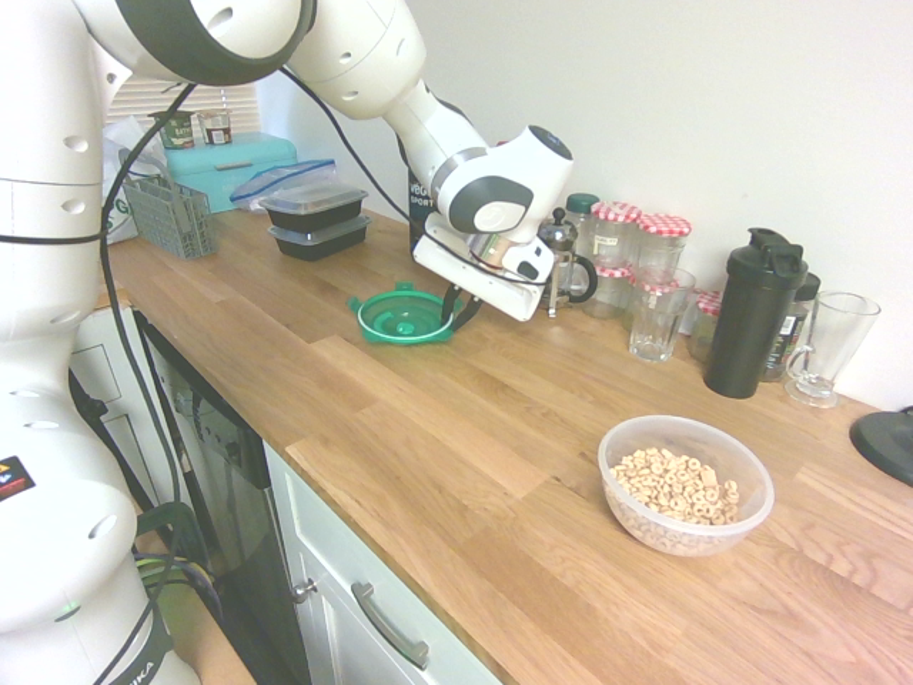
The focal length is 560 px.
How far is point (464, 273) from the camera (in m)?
0.81
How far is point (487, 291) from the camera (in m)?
0.82
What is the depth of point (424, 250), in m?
0.81
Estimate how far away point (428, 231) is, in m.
0.79
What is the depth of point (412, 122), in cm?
65.3
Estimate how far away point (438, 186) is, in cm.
64.9
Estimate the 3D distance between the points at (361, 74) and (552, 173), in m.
0.30
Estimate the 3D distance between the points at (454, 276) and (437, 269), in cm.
2.8
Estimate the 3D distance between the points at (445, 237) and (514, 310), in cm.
14.5
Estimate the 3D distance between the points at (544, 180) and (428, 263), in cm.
22.6
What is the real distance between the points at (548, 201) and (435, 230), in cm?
17.1
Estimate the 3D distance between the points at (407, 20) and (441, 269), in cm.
40.9
